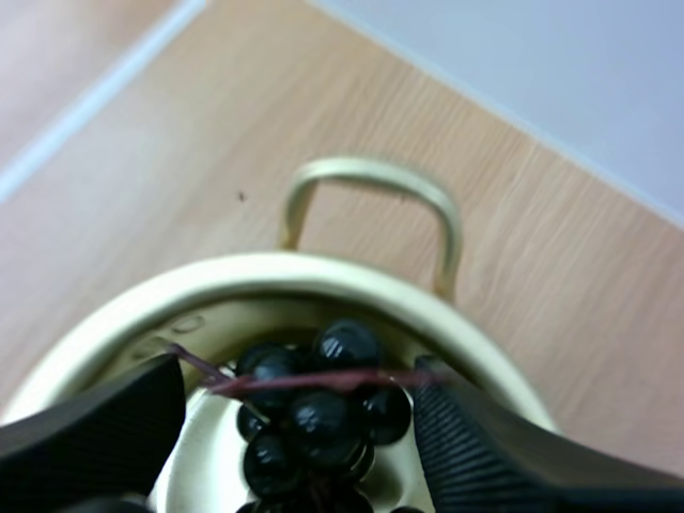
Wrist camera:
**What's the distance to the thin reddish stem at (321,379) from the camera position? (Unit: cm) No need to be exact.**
Approx. 11 centimeters

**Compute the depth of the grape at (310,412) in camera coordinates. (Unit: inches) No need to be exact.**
Approx. 4 inches

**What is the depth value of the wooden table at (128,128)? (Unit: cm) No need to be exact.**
Approx. 22 centimeters

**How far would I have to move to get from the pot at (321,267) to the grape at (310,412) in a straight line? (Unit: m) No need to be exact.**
Approx. 0.04 meters

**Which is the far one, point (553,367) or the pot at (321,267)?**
Point (553,367)

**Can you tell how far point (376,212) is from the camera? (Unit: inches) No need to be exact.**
Approx. 8 inches

